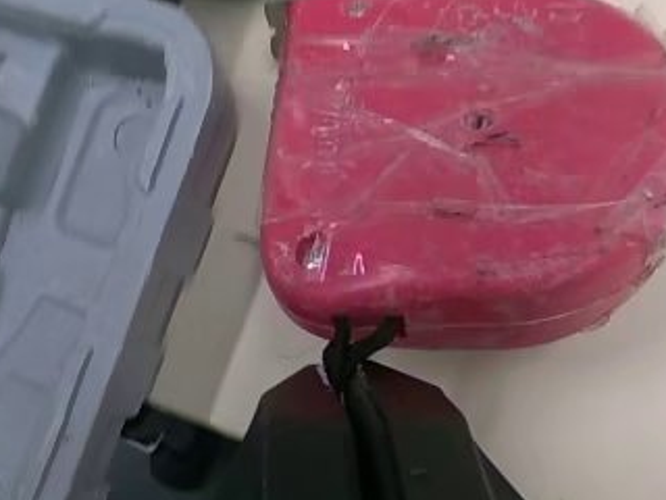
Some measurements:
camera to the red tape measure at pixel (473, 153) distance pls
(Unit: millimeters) about 107 millimeters
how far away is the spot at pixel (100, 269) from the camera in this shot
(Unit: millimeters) about 145 millimeters
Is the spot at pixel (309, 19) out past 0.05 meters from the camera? yes
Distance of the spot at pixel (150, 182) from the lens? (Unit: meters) about 0.13 meters
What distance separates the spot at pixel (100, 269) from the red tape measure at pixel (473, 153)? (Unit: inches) about 3 inches
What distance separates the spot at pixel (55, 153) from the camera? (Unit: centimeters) about 15 centimeters
